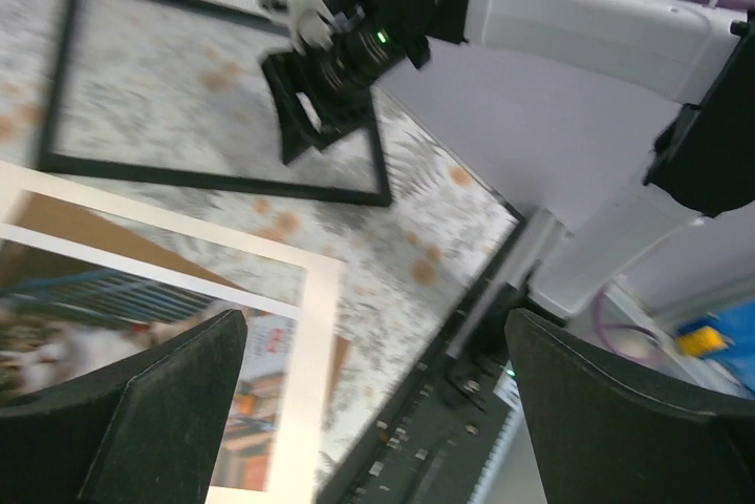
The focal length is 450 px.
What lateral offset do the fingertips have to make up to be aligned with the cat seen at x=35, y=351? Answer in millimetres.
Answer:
321 millimetres to the left.
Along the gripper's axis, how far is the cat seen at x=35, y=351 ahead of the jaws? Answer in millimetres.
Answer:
Around 116 millimetres.
